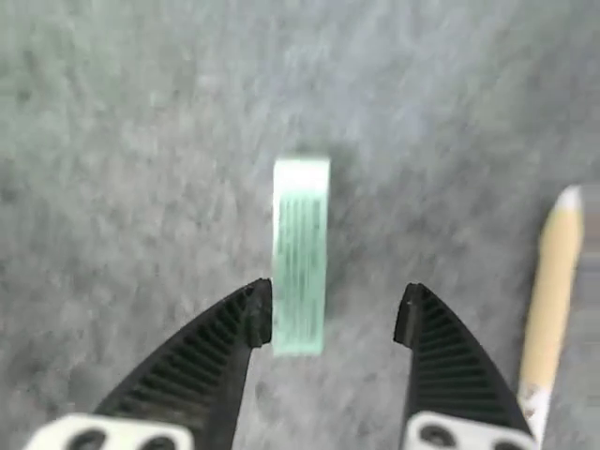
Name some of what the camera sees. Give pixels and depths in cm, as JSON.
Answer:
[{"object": "green block", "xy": [301, 254], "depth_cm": 13.2}, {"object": "tabletop", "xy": [141, 141], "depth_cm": 13.0}]

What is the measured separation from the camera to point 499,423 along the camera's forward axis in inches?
3.05

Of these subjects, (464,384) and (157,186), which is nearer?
(464,384)

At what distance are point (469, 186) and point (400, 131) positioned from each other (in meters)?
0.029

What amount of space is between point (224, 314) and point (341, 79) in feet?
0.252

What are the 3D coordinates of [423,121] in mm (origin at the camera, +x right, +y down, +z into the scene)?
(36, -33, 132)

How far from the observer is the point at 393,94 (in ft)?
0.426

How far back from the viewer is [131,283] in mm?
140

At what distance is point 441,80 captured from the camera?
12.9 cm

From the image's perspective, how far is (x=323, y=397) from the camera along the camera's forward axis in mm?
153

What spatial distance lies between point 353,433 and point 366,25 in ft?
0.458

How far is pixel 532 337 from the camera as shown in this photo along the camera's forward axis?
0.149 meters

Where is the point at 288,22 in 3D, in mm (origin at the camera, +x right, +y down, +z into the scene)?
(-6, -59, 124)

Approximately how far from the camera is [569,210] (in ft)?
0.454

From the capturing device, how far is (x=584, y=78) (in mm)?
131

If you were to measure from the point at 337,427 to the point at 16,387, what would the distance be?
0.114m

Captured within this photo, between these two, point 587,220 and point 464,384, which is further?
point 587,220
